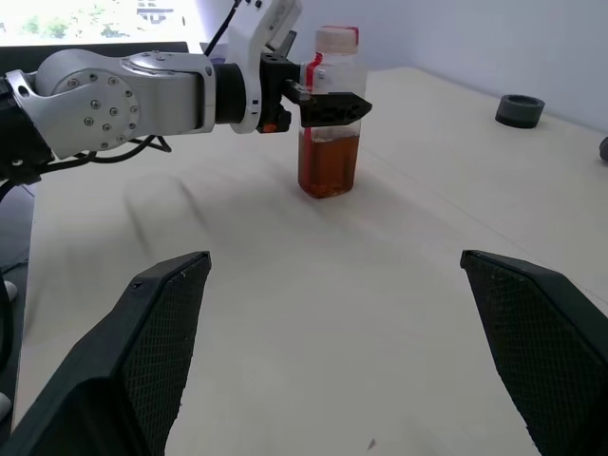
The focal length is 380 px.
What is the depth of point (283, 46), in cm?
32.8
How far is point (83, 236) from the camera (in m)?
0.34
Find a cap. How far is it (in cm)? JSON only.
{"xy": [334, 38], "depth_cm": 32.9}
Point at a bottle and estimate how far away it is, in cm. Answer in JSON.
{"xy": [328, 147], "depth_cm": 36.7}
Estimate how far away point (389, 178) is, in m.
0.44
